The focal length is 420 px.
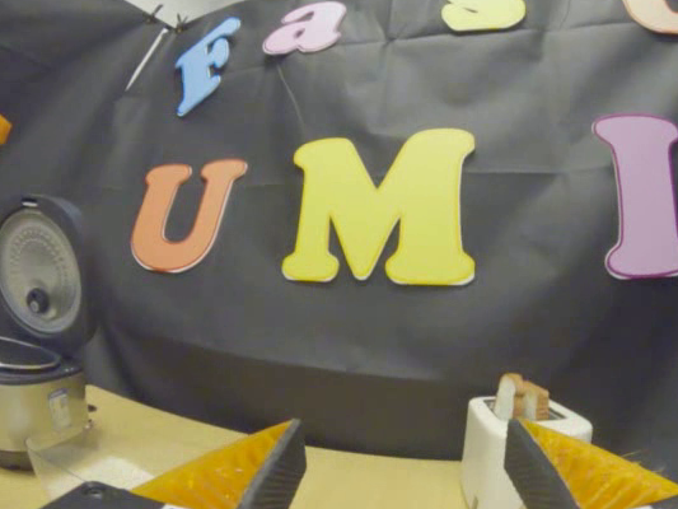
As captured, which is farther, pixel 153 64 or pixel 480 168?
pixel 153 64

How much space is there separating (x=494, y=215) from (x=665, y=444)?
0.545m

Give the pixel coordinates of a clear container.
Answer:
[83,462]

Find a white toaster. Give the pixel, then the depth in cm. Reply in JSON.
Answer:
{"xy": [491, 471], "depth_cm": 38.7}

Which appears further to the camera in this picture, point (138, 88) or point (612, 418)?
point (138, 88)

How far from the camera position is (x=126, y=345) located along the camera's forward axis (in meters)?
0.950

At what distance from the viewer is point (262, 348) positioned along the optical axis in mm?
777

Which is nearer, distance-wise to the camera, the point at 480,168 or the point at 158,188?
the point at 480,168

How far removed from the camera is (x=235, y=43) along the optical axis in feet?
3.652

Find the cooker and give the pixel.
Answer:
[0,395]

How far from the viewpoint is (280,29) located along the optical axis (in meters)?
1.048

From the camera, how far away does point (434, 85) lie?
30.46 inches

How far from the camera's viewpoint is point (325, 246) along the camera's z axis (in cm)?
77.6

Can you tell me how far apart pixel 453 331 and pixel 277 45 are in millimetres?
962

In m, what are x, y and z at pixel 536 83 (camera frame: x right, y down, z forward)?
(0.362, -0.379, 0.676)

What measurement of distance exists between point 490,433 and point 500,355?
210mm

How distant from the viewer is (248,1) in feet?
3.900

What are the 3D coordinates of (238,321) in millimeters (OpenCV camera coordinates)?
(-204, 148, 816)

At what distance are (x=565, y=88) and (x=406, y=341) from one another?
60.3 cm

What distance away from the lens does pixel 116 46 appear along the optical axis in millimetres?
1172
